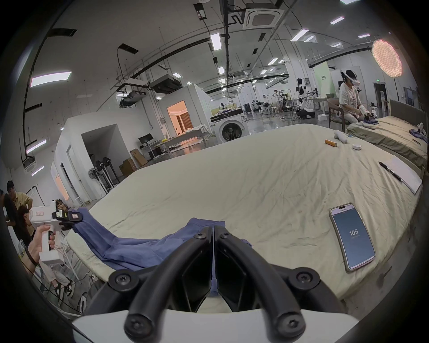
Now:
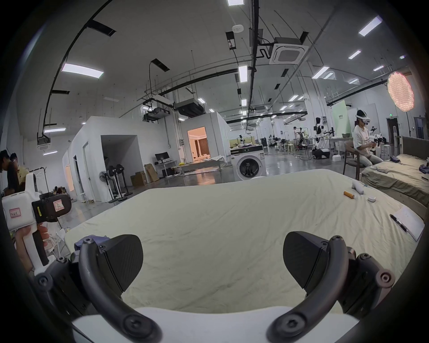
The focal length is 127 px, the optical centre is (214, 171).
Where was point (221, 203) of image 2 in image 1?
[200, 166]
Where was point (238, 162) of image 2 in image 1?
[220, 128]
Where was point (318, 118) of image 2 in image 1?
[299, 79]
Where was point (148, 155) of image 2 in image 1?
[132, 141]
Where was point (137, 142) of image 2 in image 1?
[118, 131]
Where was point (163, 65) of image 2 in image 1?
[132, 48]
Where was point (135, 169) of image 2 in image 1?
[122, 158]
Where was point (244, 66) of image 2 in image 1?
[217, 34]
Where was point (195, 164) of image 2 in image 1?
[178, 138]
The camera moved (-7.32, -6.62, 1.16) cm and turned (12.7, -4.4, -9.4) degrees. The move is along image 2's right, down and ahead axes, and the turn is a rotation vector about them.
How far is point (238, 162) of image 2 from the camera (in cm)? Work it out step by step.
In image 1: (220, 128)
Lens distortion: small
Corrected for the turn = (220, 128) rotated by (-12.7, 4.4, 9.4) degrees = (234, 160)
Parallax in x = 234 − 238 = -4 px, too small to triangulate
Depth ≈ 222.4 cm
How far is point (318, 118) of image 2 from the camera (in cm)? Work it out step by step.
In image 1: (299, 79)
Lens distortion: too large to triangulate
Depth ≈ 346.8 cm
